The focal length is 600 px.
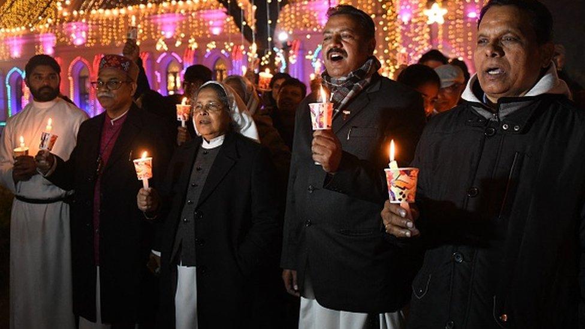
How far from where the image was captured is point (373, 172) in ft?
10.4

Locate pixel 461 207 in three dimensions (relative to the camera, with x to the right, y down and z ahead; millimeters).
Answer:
(715, 182, 2523)

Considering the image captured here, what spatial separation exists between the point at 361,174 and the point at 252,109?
2.79m

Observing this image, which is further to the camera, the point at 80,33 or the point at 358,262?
the point at 80,33

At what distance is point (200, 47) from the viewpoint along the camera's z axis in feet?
96.4

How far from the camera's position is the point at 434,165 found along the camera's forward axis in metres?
2.73

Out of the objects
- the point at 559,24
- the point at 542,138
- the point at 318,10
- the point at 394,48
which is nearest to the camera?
the point at 542,138

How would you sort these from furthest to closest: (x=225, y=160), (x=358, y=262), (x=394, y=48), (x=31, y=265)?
1. (x=394, y=48)
2. (x=31, y=265)
3. (x=225, y=160)
4. (x=358, y=262)

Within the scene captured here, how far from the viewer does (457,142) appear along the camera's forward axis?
8.57 ft

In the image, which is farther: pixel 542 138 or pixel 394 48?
pixel 394 48

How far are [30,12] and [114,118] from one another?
3325 cm

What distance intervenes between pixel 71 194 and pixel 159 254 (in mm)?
1360

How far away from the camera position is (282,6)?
24250mm

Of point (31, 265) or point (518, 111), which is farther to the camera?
point (31, 265)

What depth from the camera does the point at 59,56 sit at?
3356 centimetres

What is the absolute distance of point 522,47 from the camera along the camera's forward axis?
2477 millimetres

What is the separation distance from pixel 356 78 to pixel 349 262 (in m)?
1.10

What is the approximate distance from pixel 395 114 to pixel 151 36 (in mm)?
29101

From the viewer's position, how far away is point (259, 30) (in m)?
17.6

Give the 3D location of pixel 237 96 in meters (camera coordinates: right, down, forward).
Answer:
(-0.42, -0.52, 4.62)

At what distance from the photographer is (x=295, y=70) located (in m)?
24.6

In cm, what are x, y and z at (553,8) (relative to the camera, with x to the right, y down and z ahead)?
(290, -173, 663)

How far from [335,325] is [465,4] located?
1711 centimetres
